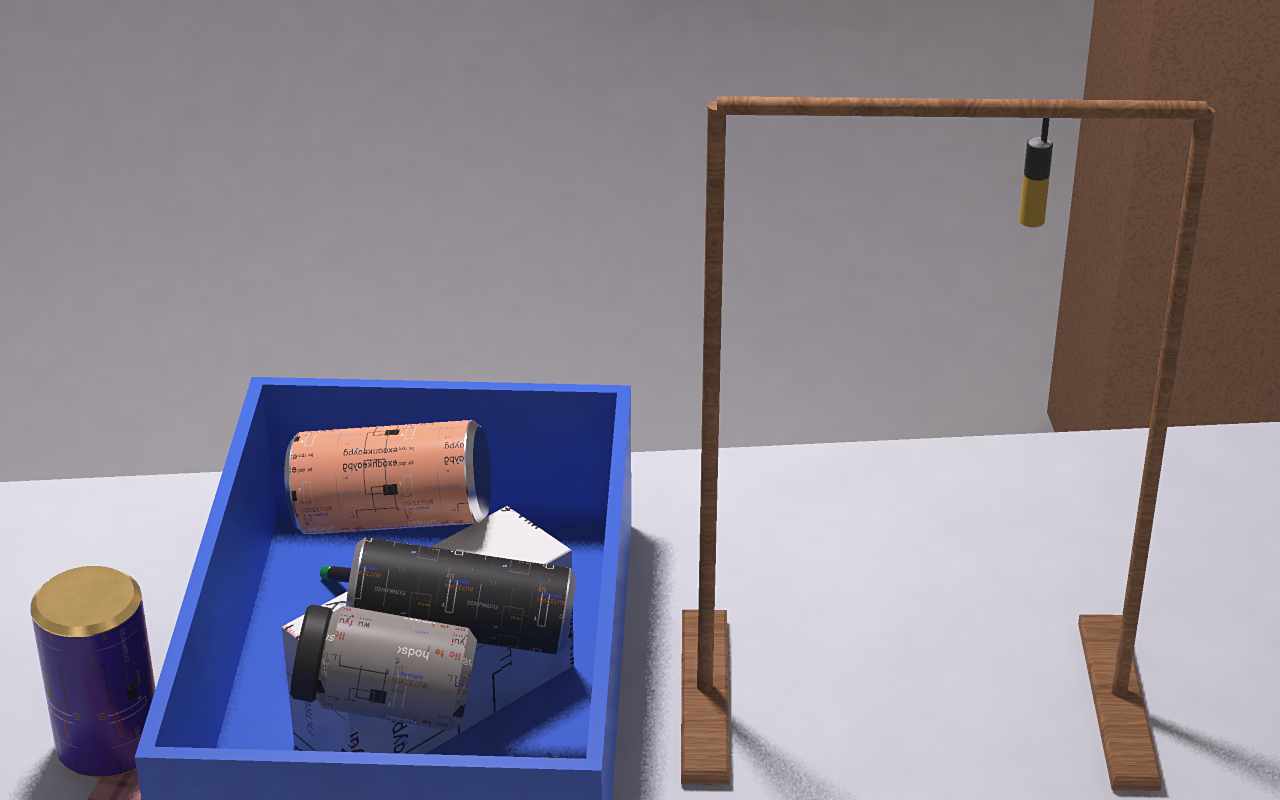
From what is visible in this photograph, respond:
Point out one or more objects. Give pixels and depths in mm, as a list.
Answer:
- can (94,667): 1460 mm

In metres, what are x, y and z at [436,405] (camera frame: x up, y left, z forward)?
(-0.004, 0.139, 1.665)

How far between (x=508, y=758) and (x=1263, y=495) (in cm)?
67.3

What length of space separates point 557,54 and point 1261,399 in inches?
59.67

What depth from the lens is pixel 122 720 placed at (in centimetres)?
149.0

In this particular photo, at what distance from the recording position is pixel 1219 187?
2688 mm

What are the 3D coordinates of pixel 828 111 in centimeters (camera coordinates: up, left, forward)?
(15.7, -10.3, 132.7)

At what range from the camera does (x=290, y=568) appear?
1683 millimetres

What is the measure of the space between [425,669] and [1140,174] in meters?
1.500

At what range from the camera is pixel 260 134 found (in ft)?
12.278

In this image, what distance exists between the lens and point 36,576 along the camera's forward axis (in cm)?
168.1

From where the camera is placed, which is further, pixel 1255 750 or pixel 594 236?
pixel 594 236

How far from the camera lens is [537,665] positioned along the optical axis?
1.570m

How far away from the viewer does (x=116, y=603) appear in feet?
4.803

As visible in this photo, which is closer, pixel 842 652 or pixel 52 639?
pixel 52 639

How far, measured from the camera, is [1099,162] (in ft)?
9.206

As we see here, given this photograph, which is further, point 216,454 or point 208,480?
point 216,454

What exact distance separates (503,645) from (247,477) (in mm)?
249
